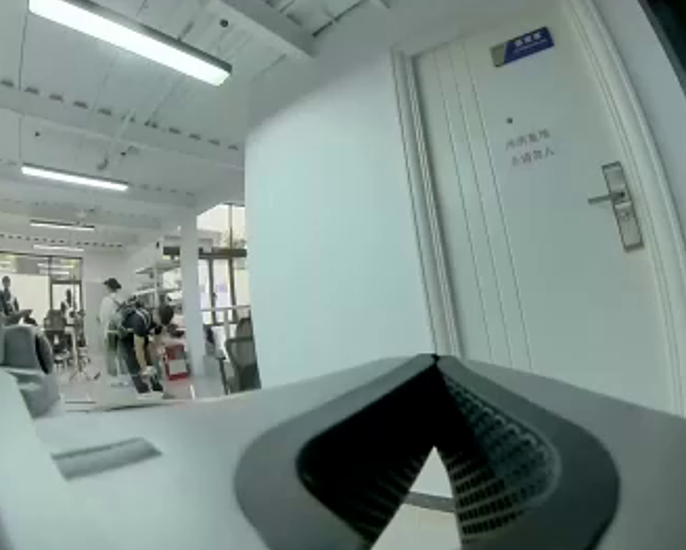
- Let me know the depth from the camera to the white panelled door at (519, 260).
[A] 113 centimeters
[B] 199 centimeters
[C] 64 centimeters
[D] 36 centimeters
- [A] 113 centimeters
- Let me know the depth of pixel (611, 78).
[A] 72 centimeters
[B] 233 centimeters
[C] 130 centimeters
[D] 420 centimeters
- [A] 72 centimeters
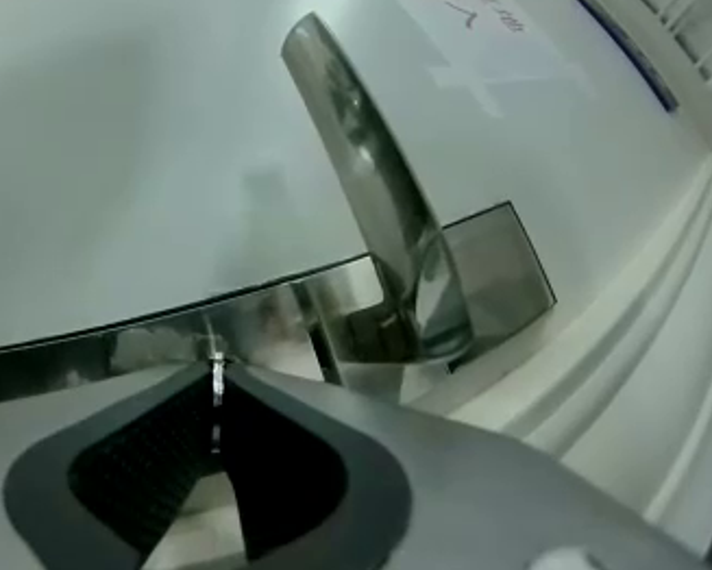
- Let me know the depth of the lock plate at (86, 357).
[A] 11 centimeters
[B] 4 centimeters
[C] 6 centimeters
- [A] 11 centimeters
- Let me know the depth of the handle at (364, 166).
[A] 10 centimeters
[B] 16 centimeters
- [A] 10 centimeters
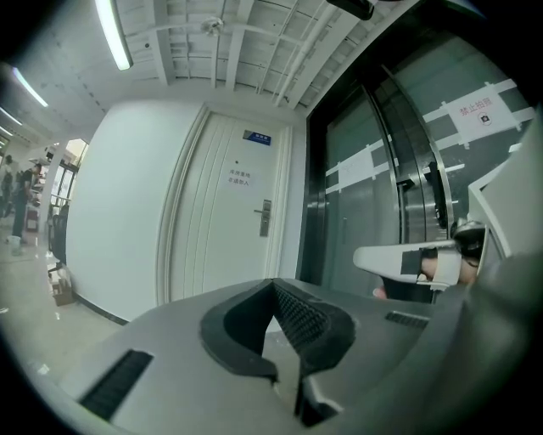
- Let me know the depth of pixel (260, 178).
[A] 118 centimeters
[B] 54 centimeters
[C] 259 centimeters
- [A] 118 centimeters
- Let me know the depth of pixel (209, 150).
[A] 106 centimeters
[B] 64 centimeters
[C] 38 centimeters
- [A] 106 centimeters
